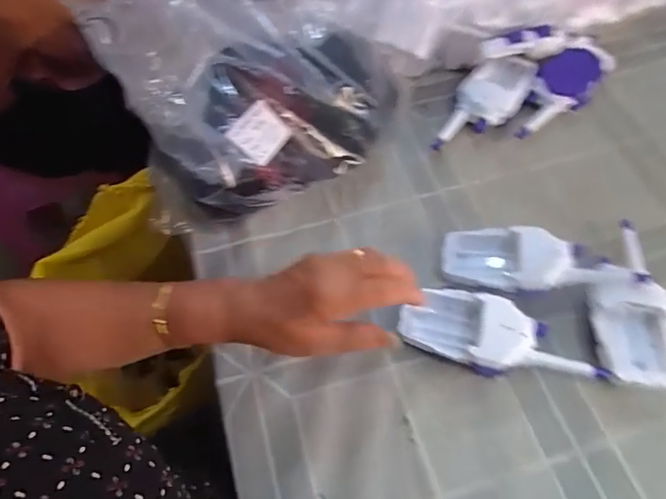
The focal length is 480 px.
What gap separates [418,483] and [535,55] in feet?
1.557

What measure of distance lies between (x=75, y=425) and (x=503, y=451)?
0.995ft

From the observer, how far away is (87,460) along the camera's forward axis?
0.242 metres

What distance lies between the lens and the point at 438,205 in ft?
1.653

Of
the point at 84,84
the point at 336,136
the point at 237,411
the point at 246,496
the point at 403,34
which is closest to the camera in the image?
the point at 246,496

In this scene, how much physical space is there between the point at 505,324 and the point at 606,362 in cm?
8.4

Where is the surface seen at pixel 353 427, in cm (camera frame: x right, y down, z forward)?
(1.6, 14.6, 39.2)

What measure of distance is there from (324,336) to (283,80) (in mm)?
231

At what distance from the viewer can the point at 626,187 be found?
0.500 m

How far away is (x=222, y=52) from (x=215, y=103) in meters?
0.042

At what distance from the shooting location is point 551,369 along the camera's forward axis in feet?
1.298

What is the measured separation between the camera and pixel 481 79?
562mm

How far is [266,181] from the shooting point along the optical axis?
41.7 centimetres

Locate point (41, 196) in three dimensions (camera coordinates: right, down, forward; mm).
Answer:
(-537, -99, 883)

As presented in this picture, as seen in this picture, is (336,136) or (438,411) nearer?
(438,411)

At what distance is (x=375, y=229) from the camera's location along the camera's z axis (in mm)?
499

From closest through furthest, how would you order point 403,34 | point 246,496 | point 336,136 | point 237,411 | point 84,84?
point 246,496
point 237,411
point 336,136
point 403,34
point 84,84

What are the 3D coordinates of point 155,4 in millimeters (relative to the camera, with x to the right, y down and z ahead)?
(-149, -205, 402)

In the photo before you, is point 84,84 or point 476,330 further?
point 84,84

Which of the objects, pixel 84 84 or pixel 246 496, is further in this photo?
pixel 84 84

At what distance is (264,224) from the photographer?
0.495 m

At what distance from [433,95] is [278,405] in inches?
16.14

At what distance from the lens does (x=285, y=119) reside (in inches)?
17.22
